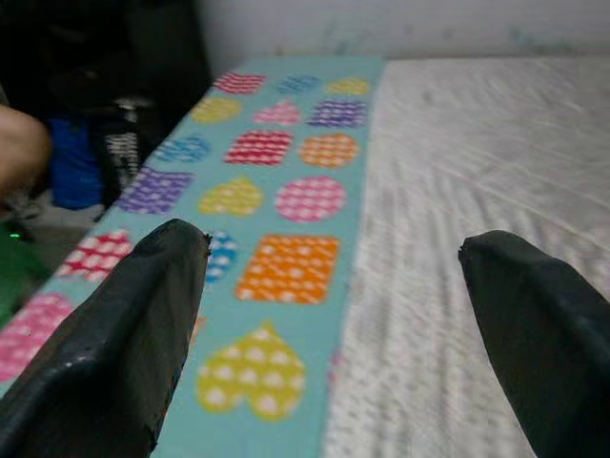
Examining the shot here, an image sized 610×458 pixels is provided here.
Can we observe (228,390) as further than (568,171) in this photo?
No

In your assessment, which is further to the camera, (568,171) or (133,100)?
(133,100)

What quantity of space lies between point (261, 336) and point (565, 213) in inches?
20.83

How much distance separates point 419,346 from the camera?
1.584 ft

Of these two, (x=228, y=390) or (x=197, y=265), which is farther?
(x=228, y=390)

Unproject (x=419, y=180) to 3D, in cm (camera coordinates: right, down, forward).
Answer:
(22.2, -8.7, 74.9)

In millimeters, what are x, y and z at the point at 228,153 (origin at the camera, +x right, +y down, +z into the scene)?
(-176, -168, 899)

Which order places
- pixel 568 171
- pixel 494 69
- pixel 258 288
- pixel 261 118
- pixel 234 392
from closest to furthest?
pixel 234 392 < pixel 258 288 < pixel 568 171 < pixel 261 118 < pixel 494 69

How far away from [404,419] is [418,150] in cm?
56.9

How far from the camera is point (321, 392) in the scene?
17.75 inches

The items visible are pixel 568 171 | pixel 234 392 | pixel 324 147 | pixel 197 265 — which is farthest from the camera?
pixel 324 147

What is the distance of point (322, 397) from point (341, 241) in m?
0.264

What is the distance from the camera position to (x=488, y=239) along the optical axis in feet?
0.309

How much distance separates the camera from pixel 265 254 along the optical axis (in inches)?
25.26

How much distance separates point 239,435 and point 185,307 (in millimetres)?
397

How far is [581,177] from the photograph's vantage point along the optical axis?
27.91 inches

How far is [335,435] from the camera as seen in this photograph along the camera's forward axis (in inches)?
16.34

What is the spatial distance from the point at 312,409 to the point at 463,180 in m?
0.509

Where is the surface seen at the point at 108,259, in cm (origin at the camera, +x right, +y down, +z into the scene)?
(-34.0, 5.7, 67.4)

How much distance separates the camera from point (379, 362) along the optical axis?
47.3cm

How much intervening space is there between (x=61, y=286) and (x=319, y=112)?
0.694m

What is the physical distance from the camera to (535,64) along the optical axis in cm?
113.1

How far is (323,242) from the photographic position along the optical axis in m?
0.646
